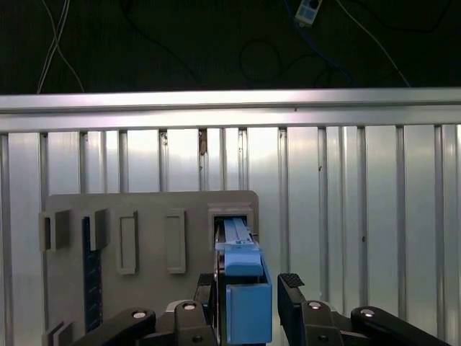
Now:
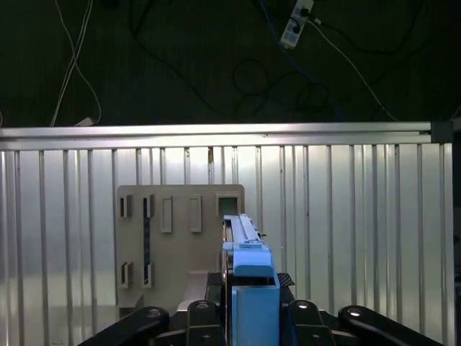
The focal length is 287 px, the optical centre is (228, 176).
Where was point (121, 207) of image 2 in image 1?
[46, 234]
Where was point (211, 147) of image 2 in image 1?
[204, 129]
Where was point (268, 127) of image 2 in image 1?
[298, 95]
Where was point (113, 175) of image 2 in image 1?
[42, 178]
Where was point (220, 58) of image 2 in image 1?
[223, 38]
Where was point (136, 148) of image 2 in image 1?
[80, 132]
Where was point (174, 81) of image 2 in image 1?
[170, 66]
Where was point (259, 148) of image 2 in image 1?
[284, 131]
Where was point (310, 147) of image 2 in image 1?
[368, 129]
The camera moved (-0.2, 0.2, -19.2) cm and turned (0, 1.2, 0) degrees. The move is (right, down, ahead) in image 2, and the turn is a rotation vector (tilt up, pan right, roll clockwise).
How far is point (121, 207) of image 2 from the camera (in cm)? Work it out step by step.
In image 1: (46, 234)
Lens distortion: small
Without the rotation = (46, 234) rotated by (0, -1.2, 0) degrees = (37, 235)
Disparity in x = 37 - 121 = -84 px
Pixels from centre = 37 - 228 = -191 px
Depth = (focal length · move right - pixels from centre · move ahead) / disparity = (287 · (-0.2) - (-191) · (-19.2)) / (-84) = (-57.4 - 3667.2) / (-84) = -3724.6 / (-84) = 44.3 cm
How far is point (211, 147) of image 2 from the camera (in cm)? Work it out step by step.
In image 1: (204, 129)
Lens distortion: small
Without the rotation = (204, 129) rotated by (0, -1.2, 0) degrees = (198, 129)
Disparity in y = 129 - 147 = -18 px
Pixels from centre = 129 - 176 = -47 px
Depth = (focal length · move down - pixels from centre · move ahead) / disparity = (287 · 0.2 - (-47) · (-19.2)) / (-18) = (57.4 - 902.4) / (-18) = -845 / (-18) = 46.9 cm
